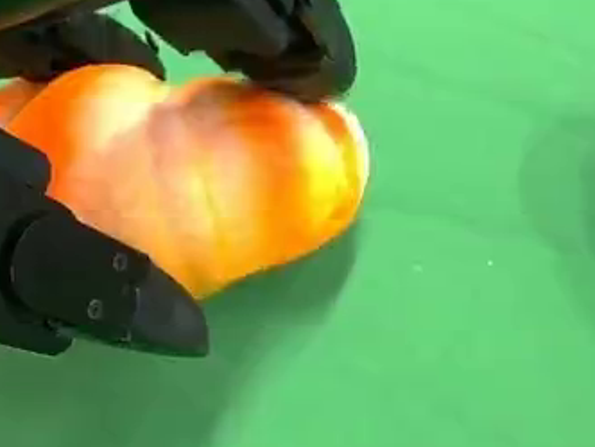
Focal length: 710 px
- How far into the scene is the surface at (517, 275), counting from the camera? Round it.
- In this image, the depth of the surface at (517, 275) is roughly 21 centimeters.
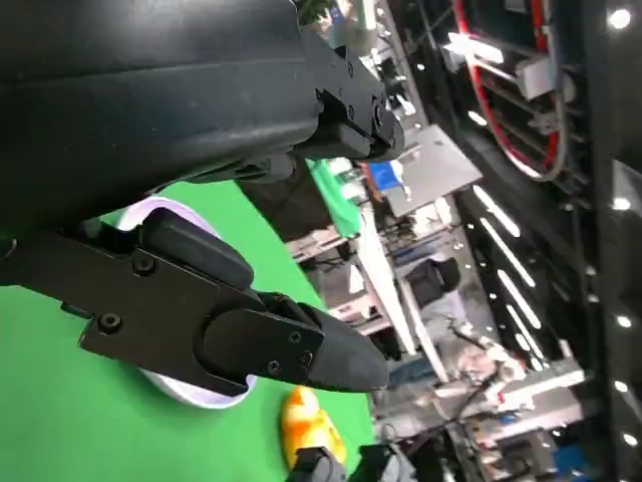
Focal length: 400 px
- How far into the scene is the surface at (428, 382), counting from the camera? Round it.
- In this image, the depth of the surface at (428, 382) is roughly 290 centimeters.
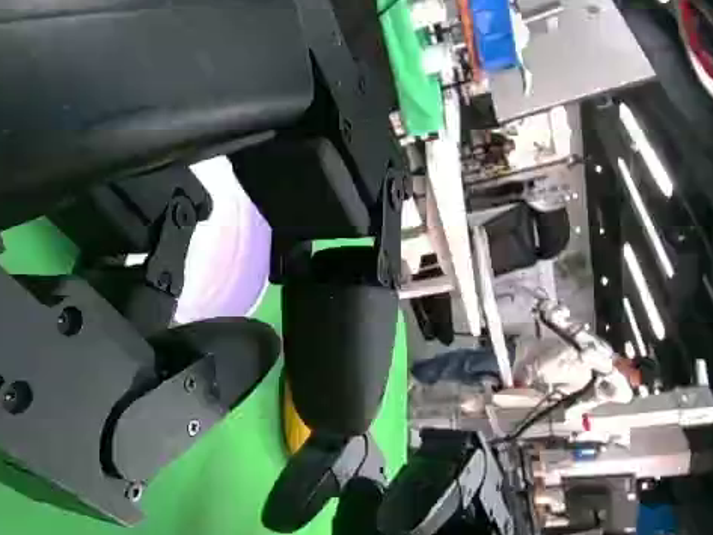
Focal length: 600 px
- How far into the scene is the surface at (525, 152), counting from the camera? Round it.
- In this image, the depth of the surface at (525, 152) is roughly 577 centimeters.
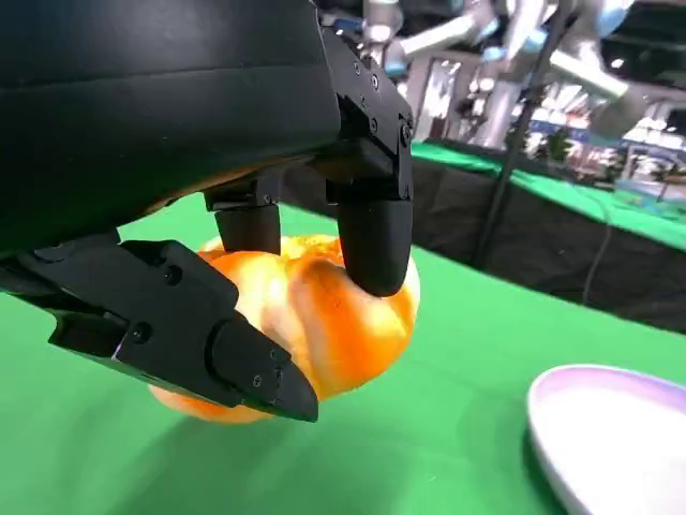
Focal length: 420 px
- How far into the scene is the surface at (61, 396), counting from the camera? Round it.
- In this image, the depth of the surface at (61, 396) is roughly 20 centimeters.
